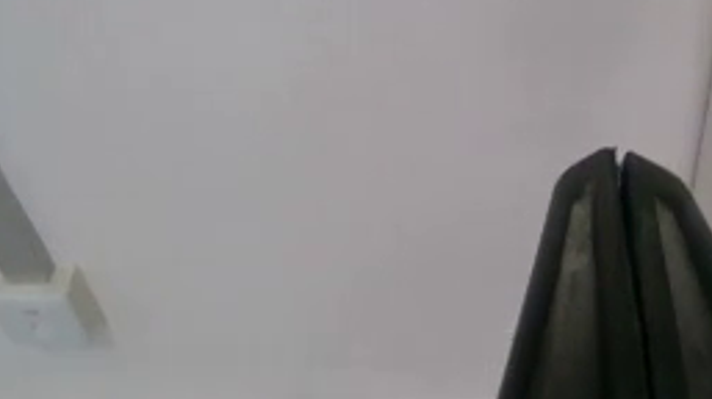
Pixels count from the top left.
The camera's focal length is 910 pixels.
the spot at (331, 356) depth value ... 86 cm
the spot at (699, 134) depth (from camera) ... 61 cm
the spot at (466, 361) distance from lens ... 84 cm
